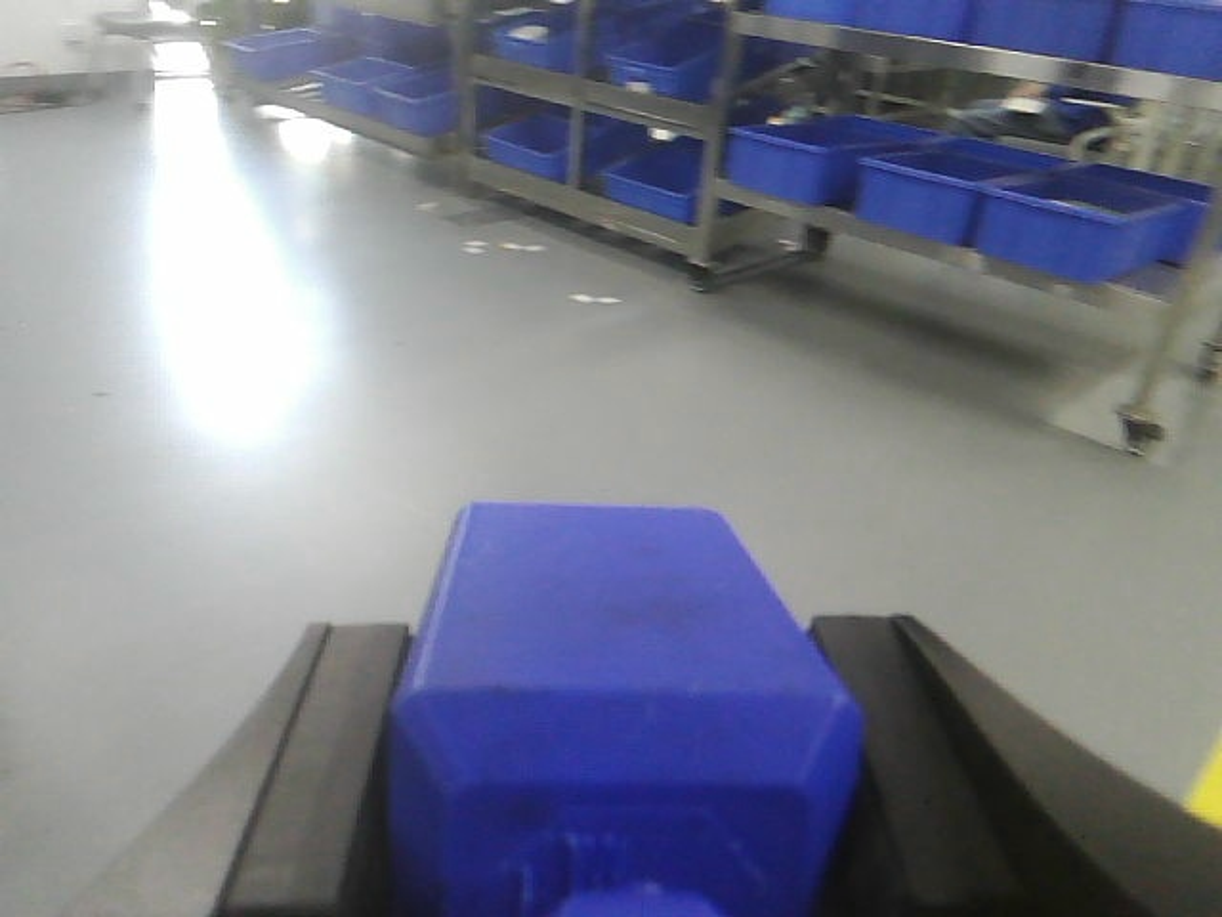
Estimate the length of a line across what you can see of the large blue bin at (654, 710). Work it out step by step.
Real size ≈ 4.3 cm
Edge pixels: (390, 710), (858, 710)
Size in pixels = 858 - 390 = 468 px
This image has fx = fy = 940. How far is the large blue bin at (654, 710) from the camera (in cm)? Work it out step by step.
Distance from the camera = focal length · real size / size in pixels = 940 · 4.3 / 468 = 8.6 cm
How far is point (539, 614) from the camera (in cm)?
10.0
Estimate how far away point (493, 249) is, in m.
3.39
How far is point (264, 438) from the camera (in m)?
2.11
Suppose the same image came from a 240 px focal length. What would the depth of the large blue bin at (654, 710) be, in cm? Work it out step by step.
Distance from the camera = focal length · real size / size in pixels = 240 · 4.3 / 468 = 2.2 cm
